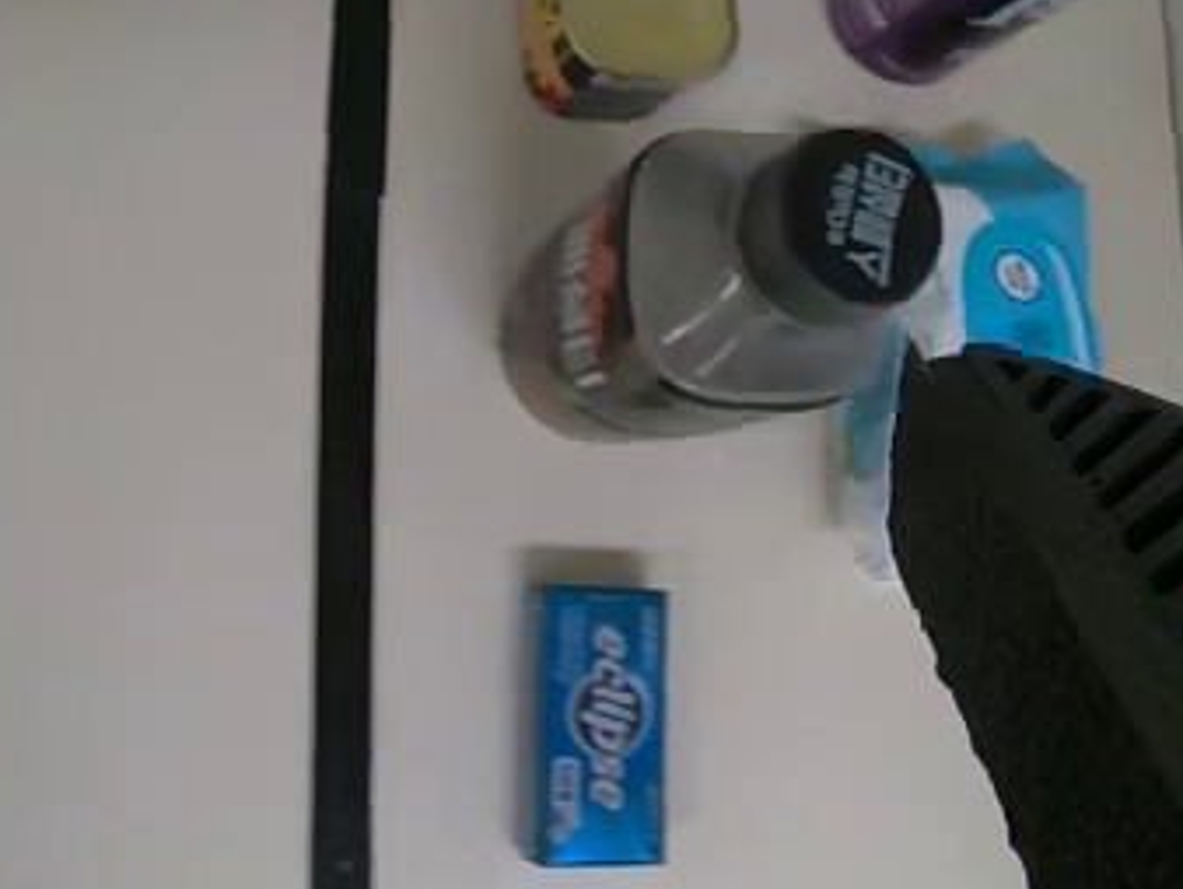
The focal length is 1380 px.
> The blue box, length end to end?
3 in.
> 0.9 in of clearance, enough for the blue box?
No.
